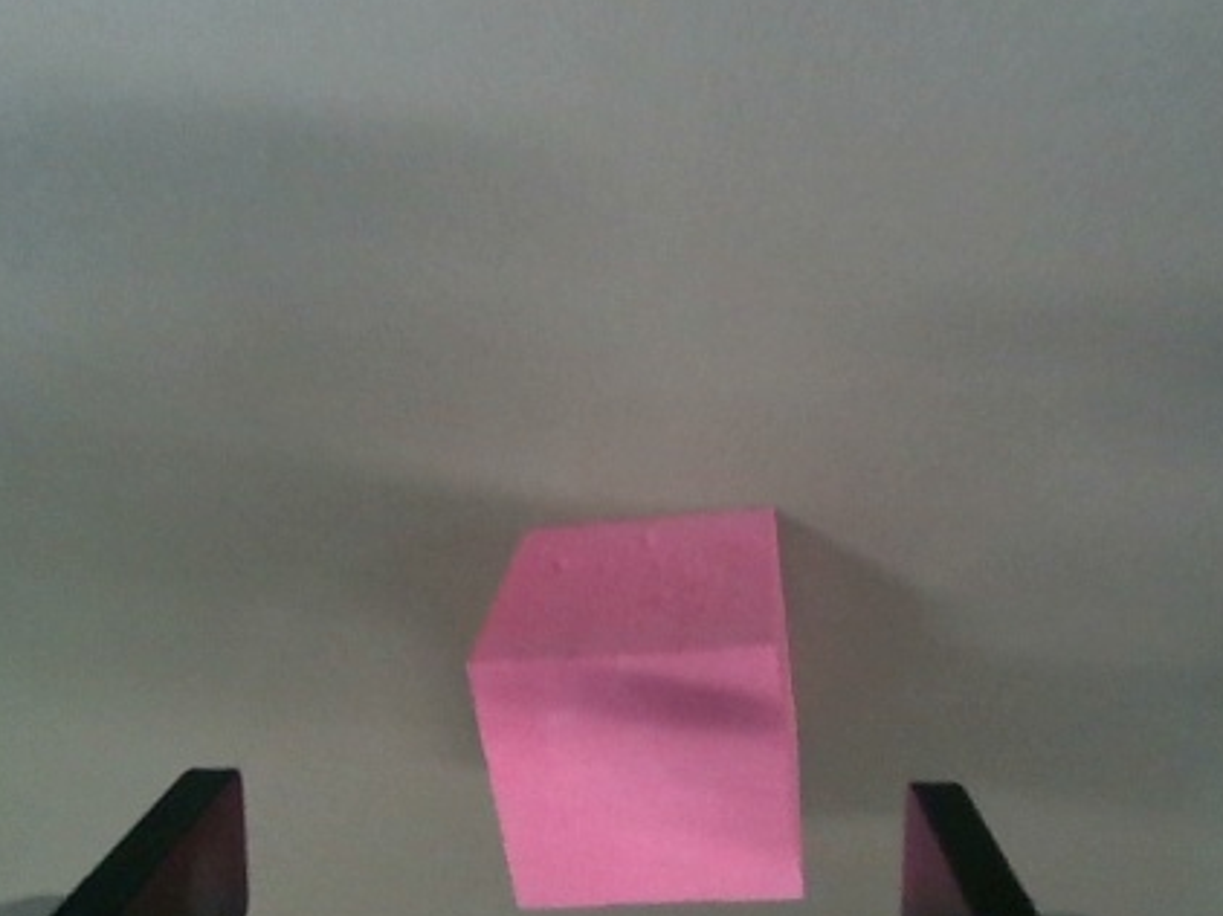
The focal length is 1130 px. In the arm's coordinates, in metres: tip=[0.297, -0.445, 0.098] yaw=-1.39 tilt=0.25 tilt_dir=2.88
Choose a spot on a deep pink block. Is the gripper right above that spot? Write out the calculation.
Deep pink block: at (627, 662)
Spot straight below the gripper: (616, 674)
Gap right in the picture ≈ 0.002 m
Gap up in the picture ≈ 0.003 m
Picture right, in the arm's axes = (cos(yaw), sin(yaw)) = (cos(-1.39), sin(-1.39)) = (0.180, -0.984)
Picture up, in the arm's axes = (-sin(yaw), cos(yaw)) = (0.984, 0.180)
Move = gap right * picture right + gap up * picture up = 0.002 * (0.180, -0.984) + 0.003 * (0.984, 0.180) = (0.003, -0.001) m
Target = tip + move = (0.297, -0.445) + (0.003, -0.001) = (0.300, -0.446) m
Distance to move = sqrt(0.003^2 + (-0.001)^2) = 0.003 m
Lined up (within 0.02 m)? 0.003 < 0.02, so yes
